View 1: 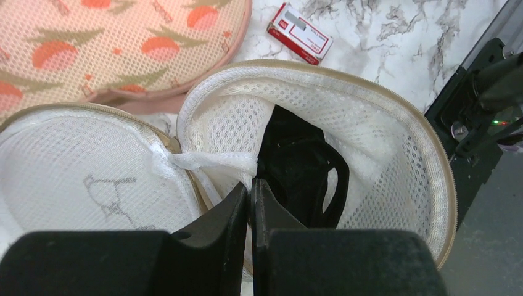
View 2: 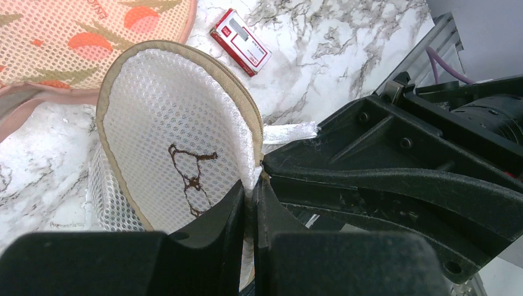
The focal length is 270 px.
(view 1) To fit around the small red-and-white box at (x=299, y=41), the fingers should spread 4 cm.
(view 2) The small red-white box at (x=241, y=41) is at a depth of 31 cm.
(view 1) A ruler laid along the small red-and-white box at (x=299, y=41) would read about 7 cm.
